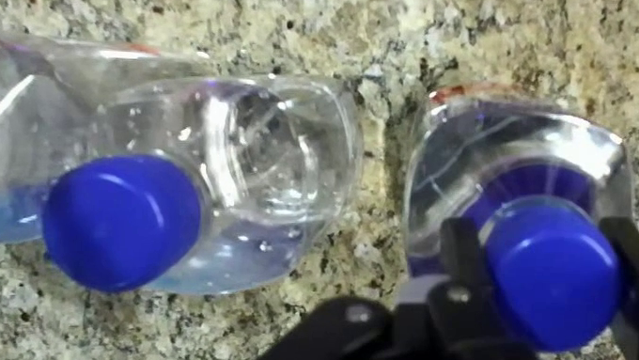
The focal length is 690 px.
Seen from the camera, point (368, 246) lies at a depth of 334 mm.
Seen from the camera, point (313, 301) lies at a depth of 344 mm.
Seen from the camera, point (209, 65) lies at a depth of 335 mm.
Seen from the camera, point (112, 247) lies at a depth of 158 mm.
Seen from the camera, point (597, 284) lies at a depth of 141 mm.
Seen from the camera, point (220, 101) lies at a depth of 193 mm.
